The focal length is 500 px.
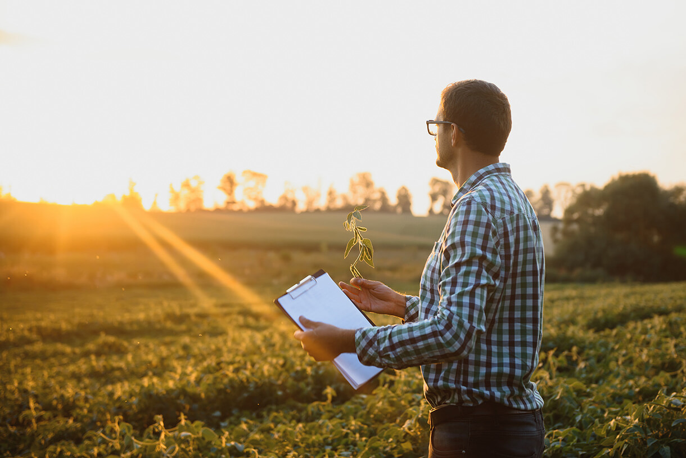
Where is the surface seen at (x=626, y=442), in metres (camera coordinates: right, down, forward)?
(1.49, 1.12, 2.62)

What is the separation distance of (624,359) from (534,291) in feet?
15.7

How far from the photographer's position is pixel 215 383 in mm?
5301

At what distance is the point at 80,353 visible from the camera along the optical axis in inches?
424

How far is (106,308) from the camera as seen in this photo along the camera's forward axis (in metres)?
17.2

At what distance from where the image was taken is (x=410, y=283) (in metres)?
26.2

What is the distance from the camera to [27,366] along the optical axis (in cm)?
946

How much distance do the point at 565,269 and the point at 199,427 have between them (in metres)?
38.4

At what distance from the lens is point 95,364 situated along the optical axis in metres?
9.09

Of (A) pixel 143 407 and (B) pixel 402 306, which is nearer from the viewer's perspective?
(B) pixel 402 306

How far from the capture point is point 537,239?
173cm

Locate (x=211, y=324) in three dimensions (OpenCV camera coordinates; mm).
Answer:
(-3731, 2697, 14086)

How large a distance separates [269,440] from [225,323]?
11283mm

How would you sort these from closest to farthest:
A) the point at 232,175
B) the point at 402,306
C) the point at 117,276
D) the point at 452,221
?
the point at 452,221 → the point at 402,306 → the point at 117,276 → the point at 232,175

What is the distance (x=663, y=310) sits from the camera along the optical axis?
33.3 feet

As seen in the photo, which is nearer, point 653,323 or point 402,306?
point 402,306

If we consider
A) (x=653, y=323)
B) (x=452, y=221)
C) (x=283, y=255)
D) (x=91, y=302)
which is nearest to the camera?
(x=452, y=221)

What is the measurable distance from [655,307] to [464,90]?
10673 millimetres

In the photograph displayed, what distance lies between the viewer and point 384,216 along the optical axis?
5106cm

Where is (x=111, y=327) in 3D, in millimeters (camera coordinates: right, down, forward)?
(-6225, 2648, 13359)

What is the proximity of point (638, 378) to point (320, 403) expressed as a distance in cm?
291

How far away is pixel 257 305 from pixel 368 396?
1408 centimetres
